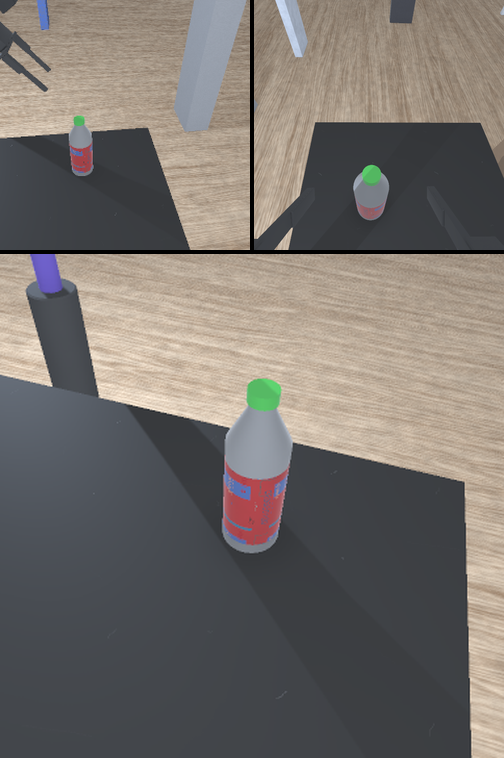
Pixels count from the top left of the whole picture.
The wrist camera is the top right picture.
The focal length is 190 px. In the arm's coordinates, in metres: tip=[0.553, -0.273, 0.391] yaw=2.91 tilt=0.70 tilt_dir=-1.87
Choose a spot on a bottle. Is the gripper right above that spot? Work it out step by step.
Bottle: pixel (371, 192)
Where the gripper would land if lowered vertically: (369, 237)
Offset right in the image ≈ 0.001 m
Offset up in the image ≈ 0.048 m
Image right, in the arm's axes = (cos(yaw), sin(yaw)) = (cos(2.91), sin(2.91)) = (-0.973, 0.230)
Image up, in the arm's axes = (-sin(yaw), cos(yaw)) = (-0.230, -0.973)
Move = offset right × image right + offset up × image up = 0.001 × (-0.973, 0.230) + 0.048 × (-0.230, -0.973) = (-0.012, -0.046) m
New position = tip + move = (0.553, -0.273) + (-0.012, -0.046) = (0.541, -0.319) m
Distance to move = √((-0.012)² + (-0.046)²) = 0.048 m
Lined up (within 0.02 m)? 0.048 ≥ 0.02, so no
